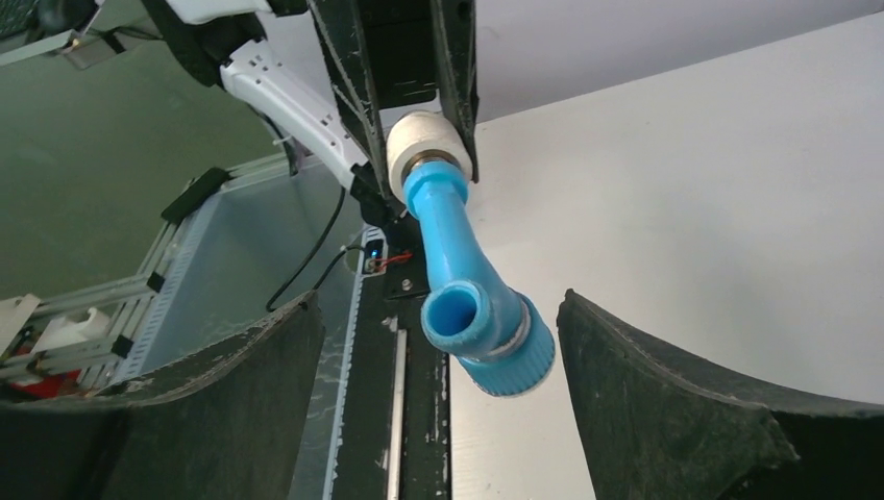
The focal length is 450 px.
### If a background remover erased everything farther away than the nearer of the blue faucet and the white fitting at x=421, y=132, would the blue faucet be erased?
no

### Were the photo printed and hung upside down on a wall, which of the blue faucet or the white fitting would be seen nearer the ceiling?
the blue faucet

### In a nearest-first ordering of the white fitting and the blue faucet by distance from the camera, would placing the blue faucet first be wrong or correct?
correct

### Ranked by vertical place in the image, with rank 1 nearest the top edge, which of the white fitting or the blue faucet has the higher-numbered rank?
the blue faucet

